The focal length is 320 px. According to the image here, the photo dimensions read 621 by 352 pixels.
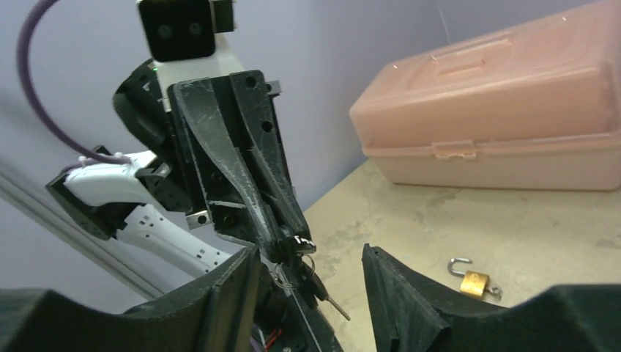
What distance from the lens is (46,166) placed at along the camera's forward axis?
0.610m

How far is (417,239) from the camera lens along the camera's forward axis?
586 mm

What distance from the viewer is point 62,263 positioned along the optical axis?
694 mm

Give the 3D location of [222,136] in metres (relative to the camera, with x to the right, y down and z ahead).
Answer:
(-0.055, -0.026, 0.186)

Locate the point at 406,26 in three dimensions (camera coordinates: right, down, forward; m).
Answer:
(0.238, -0.403, 0.830)

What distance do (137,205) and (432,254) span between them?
492 mm

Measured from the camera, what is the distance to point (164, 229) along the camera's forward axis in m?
0.507

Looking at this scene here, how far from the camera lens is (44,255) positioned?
26.57 inches

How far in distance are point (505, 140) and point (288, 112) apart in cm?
48.3

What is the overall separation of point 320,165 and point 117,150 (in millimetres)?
473

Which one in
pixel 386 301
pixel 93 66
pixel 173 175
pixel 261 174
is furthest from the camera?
pixel 93 66

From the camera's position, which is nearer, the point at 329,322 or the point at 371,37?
the point at 329,322

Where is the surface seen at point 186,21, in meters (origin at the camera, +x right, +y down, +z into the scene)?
(-0.079, -0.097, 0.192)

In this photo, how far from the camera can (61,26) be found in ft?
1.817

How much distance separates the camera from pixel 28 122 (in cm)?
58.2

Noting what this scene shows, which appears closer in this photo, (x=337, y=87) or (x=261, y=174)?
(x=261, y=174)

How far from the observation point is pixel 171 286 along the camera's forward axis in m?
0.788

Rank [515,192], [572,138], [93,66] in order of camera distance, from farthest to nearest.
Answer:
[93,66]
[515,192]
[572,138]

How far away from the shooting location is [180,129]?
20.2 centimetres

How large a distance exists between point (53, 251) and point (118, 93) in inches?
24.84

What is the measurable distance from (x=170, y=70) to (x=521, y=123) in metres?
0.453

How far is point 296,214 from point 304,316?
1.497 ft

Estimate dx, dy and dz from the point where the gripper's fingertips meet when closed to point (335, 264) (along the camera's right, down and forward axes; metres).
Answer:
(0.042, 0.146, 0.504)

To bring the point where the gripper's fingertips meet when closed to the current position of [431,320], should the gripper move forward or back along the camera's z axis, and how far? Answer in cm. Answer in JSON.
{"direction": "back", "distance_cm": 8.9}

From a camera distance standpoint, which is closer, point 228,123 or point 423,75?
point 228,123

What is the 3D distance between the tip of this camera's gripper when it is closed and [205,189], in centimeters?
9.0

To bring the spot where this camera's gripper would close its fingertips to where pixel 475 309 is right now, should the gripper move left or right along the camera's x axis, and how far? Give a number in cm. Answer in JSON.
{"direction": "right", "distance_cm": 2.4}
